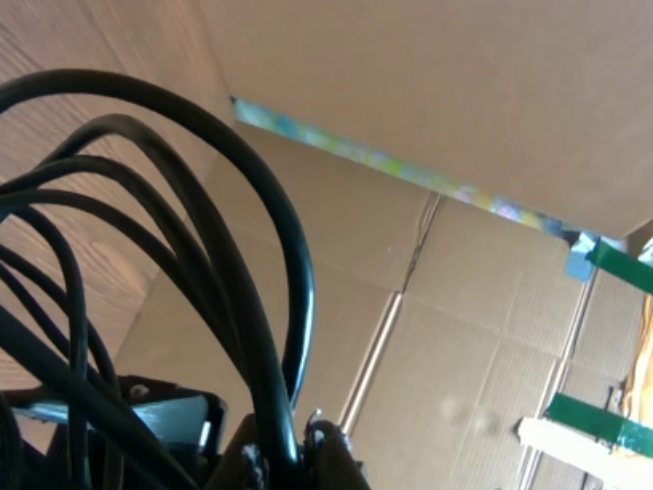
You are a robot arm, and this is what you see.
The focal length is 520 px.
Query: The spot at pixel (449, 27) is how far from the camera? Use m. Just the number.
Result: 0.627
Query: Distance between the spot at pixel (497, 471) and the spot at pixel (379, 431) please
Use m. Just the number.
Result: 0.204
Query: Depth to the spot at pixel (368, 115), please. Use m. Just the number.
Result: 0.885
Query: From the camera, how far is the spot at pixel (422, 252)? Use m. Just the number.
Result: 0.985
Query: Distance of the spot at pixel (379, 431) from camera < 2 m? Yes or no?
Result: yes
Query: What distance separates the spot at pixel (436, 256) from the camera? Use m. Just the number.
Result: 0.982
